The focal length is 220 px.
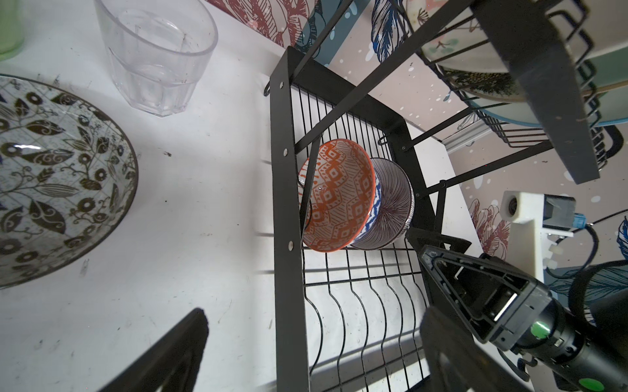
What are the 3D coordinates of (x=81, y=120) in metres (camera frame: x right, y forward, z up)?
(-0.162, 0.154, 0.046)

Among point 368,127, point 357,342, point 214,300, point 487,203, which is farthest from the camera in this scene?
point 487,203

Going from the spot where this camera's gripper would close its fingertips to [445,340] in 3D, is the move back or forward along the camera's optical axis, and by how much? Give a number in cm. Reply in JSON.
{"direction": "back", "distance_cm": 1.9}

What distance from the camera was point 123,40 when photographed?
15.8 cm

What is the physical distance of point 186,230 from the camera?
0.210m

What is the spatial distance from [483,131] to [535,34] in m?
0.804

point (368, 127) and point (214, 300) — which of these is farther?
point (368, 127)

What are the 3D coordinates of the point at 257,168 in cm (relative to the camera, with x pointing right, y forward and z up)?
(-7.0, 28.2, 2.7)

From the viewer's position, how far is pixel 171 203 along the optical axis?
21.0 cm

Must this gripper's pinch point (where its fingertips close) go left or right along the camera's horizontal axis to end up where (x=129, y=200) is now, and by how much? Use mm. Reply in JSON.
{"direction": "left", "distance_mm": 119}

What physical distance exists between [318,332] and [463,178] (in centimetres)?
29.6

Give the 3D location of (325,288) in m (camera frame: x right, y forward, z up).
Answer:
(0.016, 0.275, -0.114)

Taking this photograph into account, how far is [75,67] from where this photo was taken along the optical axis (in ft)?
0.667

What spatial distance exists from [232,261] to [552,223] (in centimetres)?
31.5

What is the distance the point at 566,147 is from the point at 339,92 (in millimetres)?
289

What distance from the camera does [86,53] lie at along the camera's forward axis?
213 mm

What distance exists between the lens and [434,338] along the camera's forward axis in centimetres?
8.1

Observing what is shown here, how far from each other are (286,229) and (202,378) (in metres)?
0.130

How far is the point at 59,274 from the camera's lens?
15.4 centimetres

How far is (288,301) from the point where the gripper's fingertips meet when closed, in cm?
10.5

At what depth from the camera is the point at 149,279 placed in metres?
0.181

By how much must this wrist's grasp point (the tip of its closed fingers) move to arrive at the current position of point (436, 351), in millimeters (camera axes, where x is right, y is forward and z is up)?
(46, -13, -4)

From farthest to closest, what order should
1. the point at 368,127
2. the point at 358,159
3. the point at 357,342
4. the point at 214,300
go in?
the point at 368,127 > the point at 357,342 > the point at 358,159 > the point at 214,300

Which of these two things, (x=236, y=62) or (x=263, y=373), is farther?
(x=236, y=62)

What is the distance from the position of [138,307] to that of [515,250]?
0.352m

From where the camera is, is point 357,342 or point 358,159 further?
point 357,342

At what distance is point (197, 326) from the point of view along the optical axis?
0.089 m
